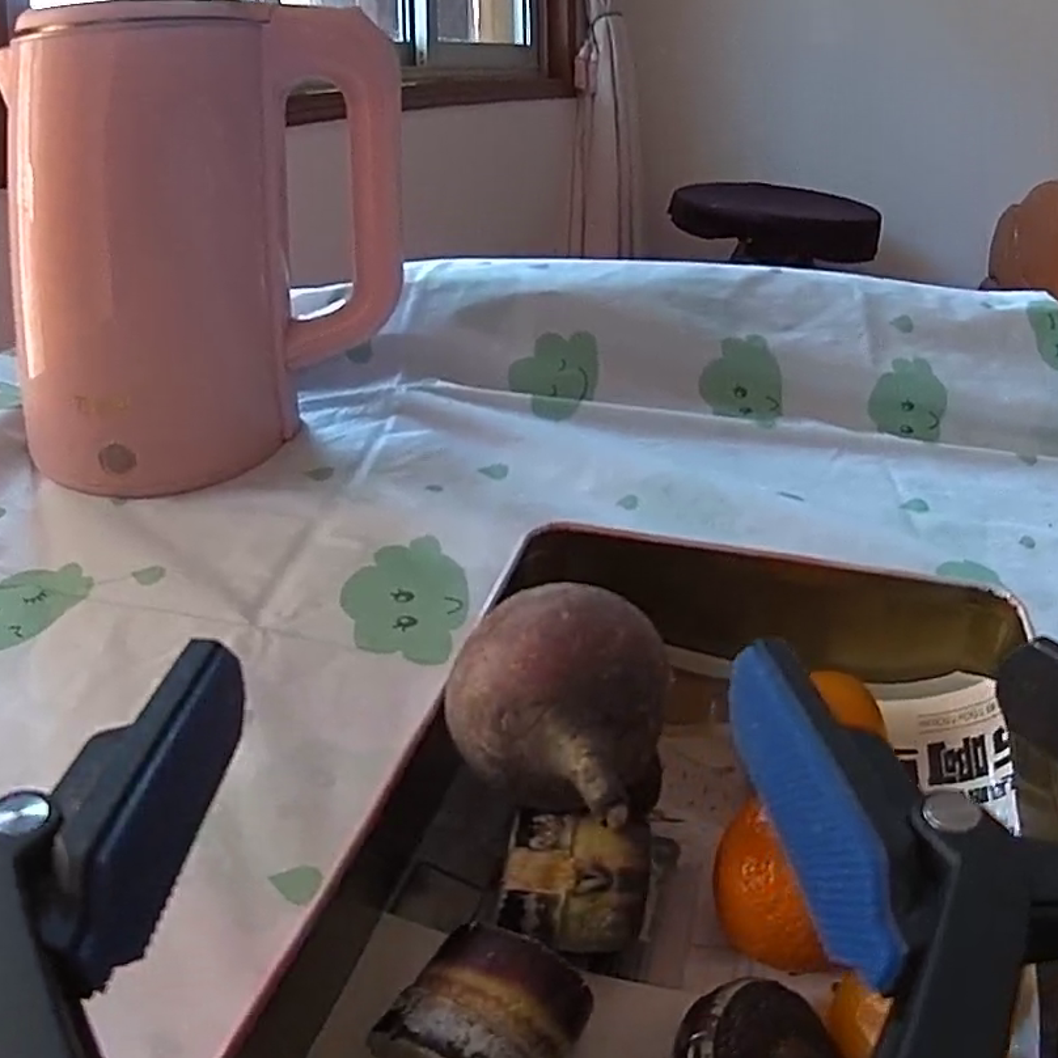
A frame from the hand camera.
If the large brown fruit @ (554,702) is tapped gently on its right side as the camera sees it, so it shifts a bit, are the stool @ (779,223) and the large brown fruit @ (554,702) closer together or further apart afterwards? further apart
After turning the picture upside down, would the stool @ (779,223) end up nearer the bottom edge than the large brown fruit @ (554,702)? yes
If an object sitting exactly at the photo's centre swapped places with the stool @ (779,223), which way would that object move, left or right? right
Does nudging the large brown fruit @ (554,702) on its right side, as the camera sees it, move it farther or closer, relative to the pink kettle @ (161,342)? closer
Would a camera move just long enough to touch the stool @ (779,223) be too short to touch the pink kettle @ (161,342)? no
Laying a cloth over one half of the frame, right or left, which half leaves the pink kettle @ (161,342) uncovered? right
